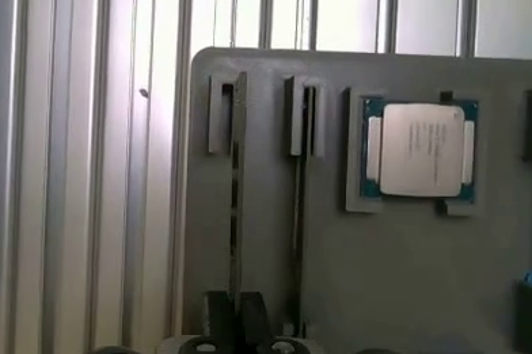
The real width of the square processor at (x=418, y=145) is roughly 5.2 cm.
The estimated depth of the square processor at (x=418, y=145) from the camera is 24.2 cm.
